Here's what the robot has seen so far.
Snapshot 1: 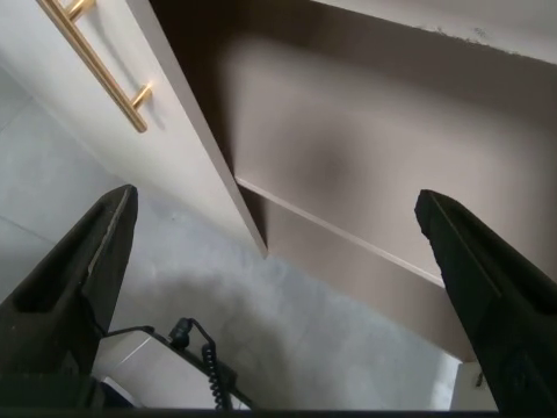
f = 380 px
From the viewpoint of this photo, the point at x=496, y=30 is 5 inches away.
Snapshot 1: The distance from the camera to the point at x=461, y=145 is 20 inches.
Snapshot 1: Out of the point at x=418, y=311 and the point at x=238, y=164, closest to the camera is the point at x=238, y=164.
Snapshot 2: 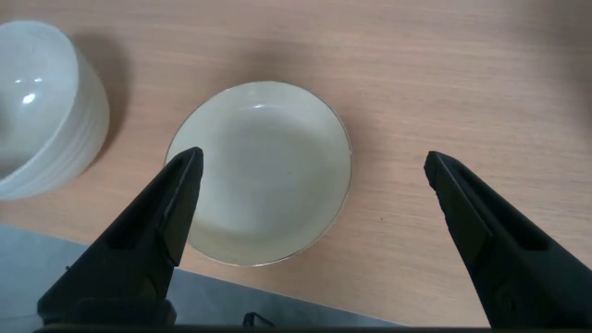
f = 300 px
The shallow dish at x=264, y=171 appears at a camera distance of 11 inches.
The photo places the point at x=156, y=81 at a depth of 13 inches.
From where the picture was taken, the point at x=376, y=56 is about 12 inches away.
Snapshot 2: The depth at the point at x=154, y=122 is 12 inches.
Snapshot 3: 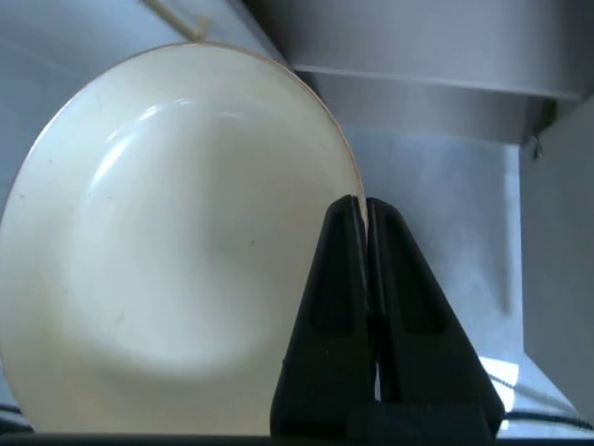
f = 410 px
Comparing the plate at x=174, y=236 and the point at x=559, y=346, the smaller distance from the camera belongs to the plate at x=174, y=236.
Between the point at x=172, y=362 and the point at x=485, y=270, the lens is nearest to the point at x=172, y=362.
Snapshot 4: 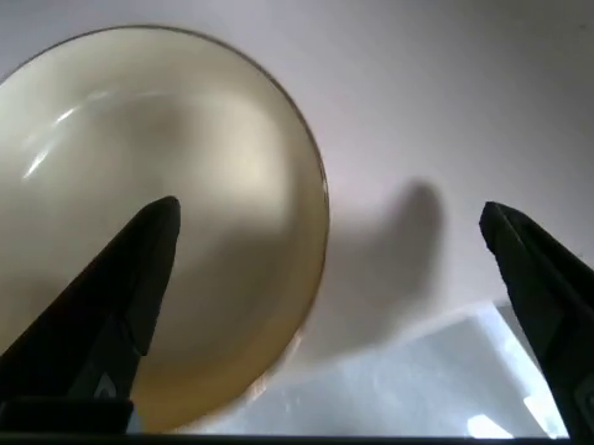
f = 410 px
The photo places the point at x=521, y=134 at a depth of 8 inches.
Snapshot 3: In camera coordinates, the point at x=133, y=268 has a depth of 7 inches.
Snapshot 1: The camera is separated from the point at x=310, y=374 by 31 inches.
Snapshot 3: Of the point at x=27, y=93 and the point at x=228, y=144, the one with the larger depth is the point at x=27, y=93.
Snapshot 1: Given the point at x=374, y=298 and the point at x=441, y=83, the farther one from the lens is the point at x=374, y=298.
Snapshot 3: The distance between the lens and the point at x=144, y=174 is 7 inches.
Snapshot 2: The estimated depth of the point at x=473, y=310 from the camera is 8 inches.
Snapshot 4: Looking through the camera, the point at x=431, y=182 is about 8 inches away.
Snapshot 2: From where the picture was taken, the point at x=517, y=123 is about 10 inches away.
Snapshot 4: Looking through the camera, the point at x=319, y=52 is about 8 inches away.
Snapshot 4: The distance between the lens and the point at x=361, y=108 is 8 inches.
